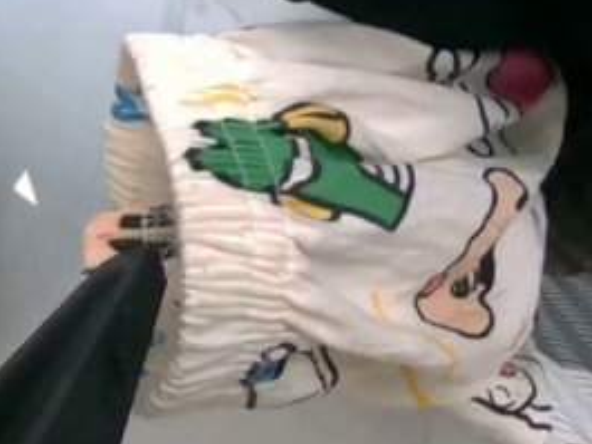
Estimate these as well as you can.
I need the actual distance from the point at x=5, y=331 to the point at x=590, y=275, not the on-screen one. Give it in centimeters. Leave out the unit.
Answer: 49.3
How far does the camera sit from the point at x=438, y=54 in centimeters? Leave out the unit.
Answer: 17.6
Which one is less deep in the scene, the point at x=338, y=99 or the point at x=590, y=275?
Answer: point at x=338, y=99
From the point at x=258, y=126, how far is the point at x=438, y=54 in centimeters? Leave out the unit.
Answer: 4.8
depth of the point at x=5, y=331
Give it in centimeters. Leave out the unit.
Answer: 64.9
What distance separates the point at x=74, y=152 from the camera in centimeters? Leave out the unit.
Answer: 61.0
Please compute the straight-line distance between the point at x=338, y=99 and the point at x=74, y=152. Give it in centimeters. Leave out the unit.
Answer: 47.6
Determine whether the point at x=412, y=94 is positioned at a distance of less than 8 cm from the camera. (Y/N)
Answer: N
